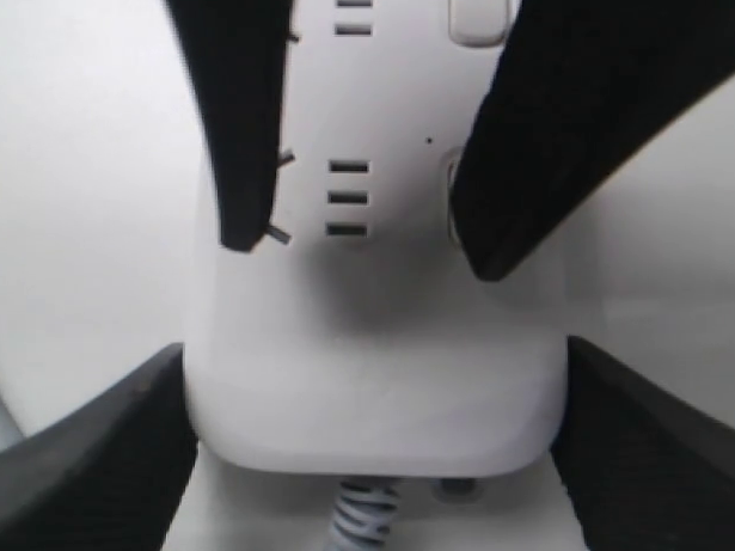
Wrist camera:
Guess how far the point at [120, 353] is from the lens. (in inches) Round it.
Roughly 5 inches from the viewpoint.

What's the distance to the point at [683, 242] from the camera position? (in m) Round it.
Estimated at 0.14 metres.

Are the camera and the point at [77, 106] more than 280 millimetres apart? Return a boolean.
False

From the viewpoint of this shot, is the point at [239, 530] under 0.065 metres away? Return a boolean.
False

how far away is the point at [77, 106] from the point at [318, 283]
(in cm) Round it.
Close to 9 centimetres.

